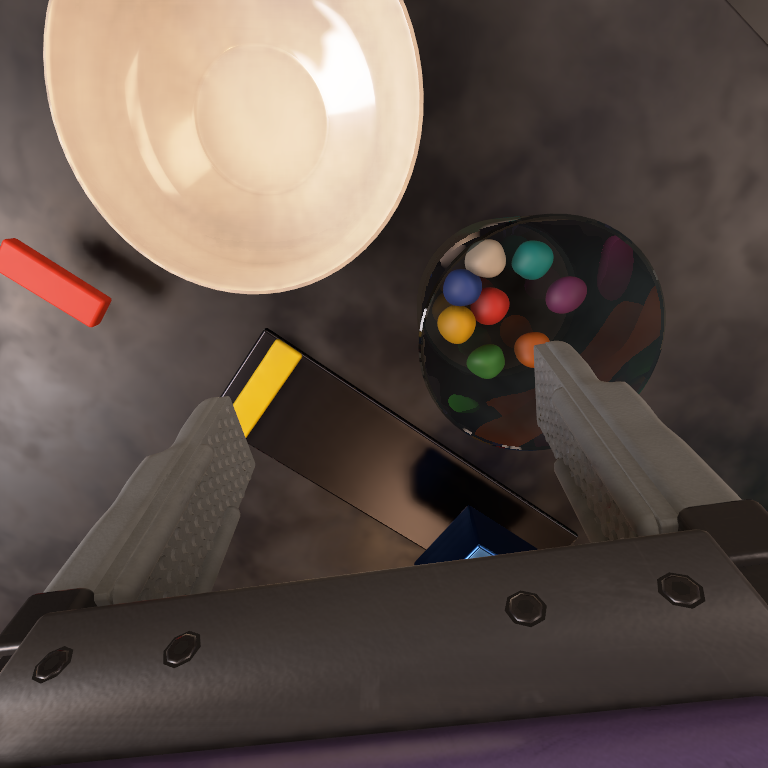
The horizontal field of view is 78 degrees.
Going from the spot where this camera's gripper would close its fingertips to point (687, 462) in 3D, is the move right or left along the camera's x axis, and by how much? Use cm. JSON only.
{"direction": "right", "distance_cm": 5.5}

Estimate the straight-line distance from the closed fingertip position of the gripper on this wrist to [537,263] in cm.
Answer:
15.0

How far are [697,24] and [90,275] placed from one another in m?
0.372

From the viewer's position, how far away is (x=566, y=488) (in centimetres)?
12.1

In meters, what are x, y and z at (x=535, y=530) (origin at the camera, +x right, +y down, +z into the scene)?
(0.115, 0.111, 0.362)

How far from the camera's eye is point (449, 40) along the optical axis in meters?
0.253

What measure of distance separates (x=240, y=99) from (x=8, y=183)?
0.149 meters

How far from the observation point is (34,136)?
0.885 ft

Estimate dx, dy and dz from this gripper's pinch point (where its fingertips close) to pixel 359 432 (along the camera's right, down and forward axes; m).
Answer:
(-0.018, 0.026, 0.179)

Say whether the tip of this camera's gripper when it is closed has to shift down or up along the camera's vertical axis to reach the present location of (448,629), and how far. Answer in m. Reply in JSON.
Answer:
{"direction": "down", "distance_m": 0.021}

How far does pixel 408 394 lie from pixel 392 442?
0.121ft

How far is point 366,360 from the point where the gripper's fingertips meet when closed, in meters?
0.166

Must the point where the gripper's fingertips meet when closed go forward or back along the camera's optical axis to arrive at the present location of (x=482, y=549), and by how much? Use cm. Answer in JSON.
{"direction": "forward", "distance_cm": 12.1}

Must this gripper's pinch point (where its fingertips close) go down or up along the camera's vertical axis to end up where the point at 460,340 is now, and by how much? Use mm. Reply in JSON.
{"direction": "up", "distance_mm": 33}

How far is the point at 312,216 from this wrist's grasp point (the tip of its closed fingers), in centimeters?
16.1

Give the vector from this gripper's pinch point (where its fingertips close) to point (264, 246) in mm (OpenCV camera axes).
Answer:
(-69, -87, 119)

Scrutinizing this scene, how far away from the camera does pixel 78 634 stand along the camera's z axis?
0.215ft

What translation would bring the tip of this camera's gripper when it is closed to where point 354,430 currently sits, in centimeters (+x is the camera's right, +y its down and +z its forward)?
(-2.1, 2.5, 17.8)

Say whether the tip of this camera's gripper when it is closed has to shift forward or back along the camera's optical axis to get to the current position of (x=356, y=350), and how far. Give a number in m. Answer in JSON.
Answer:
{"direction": "forward", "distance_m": 0.162}

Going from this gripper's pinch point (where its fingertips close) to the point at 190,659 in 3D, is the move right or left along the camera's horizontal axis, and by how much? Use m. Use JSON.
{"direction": "left", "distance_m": 0.024}
